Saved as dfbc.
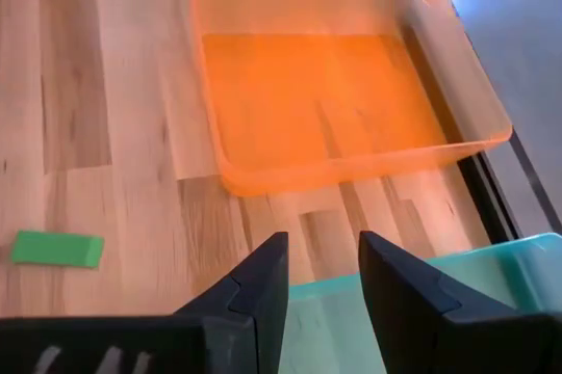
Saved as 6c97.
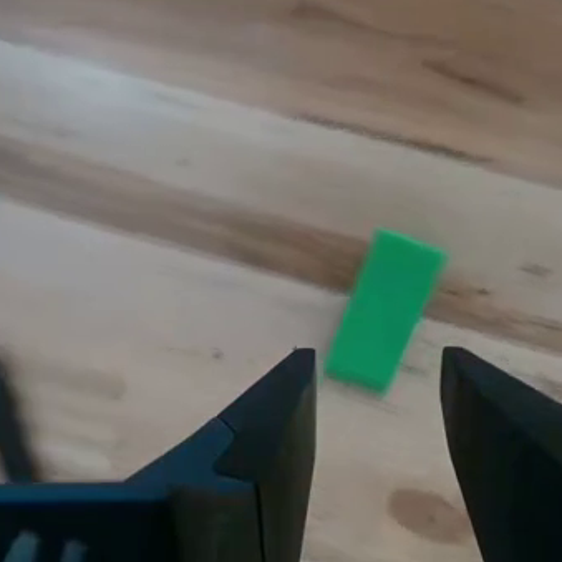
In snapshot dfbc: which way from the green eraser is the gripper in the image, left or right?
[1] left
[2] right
2
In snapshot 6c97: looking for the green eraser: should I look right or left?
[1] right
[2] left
1
